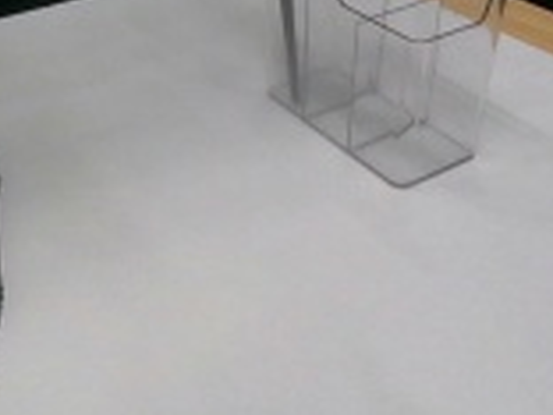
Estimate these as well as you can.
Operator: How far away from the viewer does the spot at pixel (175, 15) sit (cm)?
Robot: 57.9cm
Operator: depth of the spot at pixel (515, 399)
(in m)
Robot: 0.308m
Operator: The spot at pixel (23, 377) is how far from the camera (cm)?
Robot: 31.0cm
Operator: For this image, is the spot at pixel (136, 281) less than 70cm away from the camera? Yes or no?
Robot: yes
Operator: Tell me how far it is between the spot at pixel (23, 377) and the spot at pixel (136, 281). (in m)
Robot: 0.069m
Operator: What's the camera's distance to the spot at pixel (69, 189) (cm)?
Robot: 40.8cm
